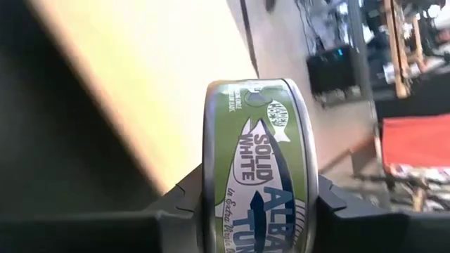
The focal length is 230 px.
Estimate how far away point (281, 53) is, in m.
2.32
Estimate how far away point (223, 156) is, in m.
0.08
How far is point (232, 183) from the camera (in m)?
0.07
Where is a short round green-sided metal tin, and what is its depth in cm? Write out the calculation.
Pixel: (260, 168)
Edges: (203, 166), (316, 165)
Apparent span = √((316 − 203)² + (166 − 165)²) = 113 px
Real span ≈ 3.7 cm
Distance = focal length × real span / apparent span = 230 × 3.7 / 113 = 7.5 cm
